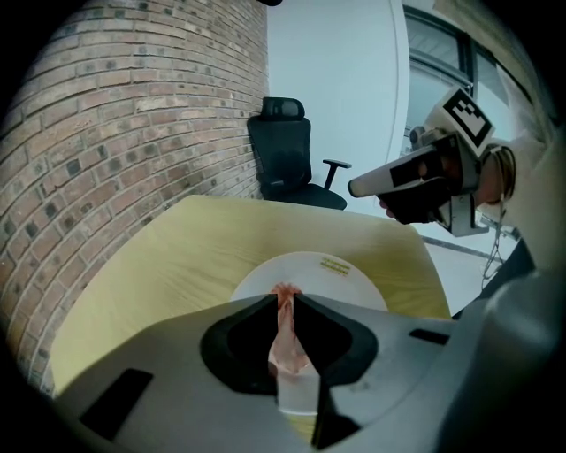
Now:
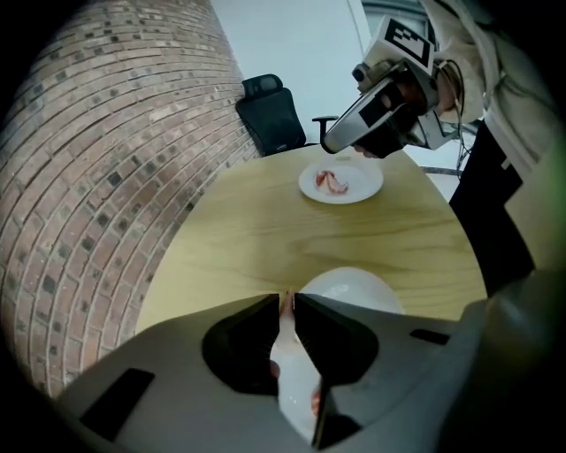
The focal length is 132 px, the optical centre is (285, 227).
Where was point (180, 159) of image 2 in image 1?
[155, 163]
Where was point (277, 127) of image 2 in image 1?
[284, 157]
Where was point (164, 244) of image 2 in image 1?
[107, 256]
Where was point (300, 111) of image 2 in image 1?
[312, 149]
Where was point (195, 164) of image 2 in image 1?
[171, 172]
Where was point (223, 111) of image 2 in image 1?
[230, 122]
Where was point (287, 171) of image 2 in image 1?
[240, 245]
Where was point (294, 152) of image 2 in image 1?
[273, 207]
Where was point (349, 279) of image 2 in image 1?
out of view
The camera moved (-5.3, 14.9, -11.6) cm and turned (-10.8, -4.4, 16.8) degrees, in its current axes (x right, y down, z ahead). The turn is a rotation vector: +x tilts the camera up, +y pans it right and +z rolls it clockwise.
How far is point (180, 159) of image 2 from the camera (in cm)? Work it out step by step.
In image 1: (155, 163)
Lens distortion: too large to triangulate
Estimated depth ≈ 46.6 cm
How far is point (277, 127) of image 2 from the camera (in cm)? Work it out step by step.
In image 1: (284, 157)
Lens distortion: too large to triangulate
Estimated depth ≈ 95.2 cm
